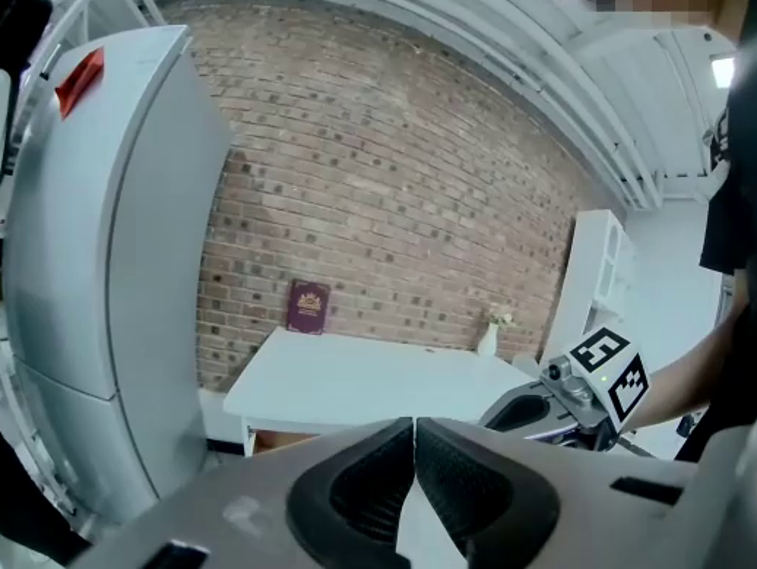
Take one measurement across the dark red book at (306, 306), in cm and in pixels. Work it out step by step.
True size ~ 15.4 cm
Edges: (290, 304), (326, 310)
Size in the image = sqrt((326 - 290)**2 + (310 - 304)**2) = 36 px
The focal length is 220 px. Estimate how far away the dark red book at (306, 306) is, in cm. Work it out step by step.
Distance from the camera = focal length * true size / size in the image = 220 * 15.4 / 36 = 94.1 cm
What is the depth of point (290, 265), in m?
0.854
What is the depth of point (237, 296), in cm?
79.6
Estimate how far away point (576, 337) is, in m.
1.287
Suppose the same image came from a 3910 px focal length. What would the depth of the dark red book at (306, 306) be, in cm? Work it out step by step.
Distance from the camera = focal length * true size / size in the image = 3910 * 15.4 / 36 = 1672.6 cm
